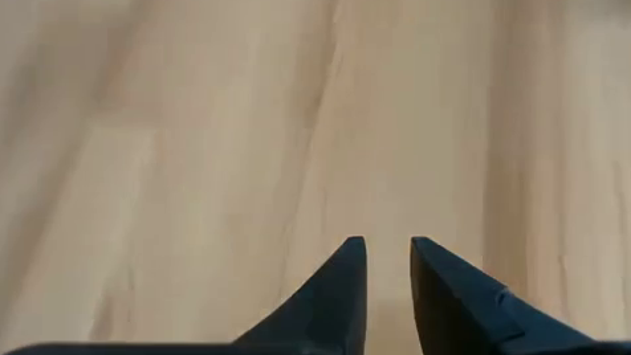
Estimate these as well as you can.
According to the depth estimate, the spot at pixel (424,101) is 11.1 inches from the camera.
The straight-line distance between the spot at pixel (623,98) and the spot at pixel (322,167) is 8.7 inches.
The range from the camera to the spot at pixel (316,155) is 10.4 inches.
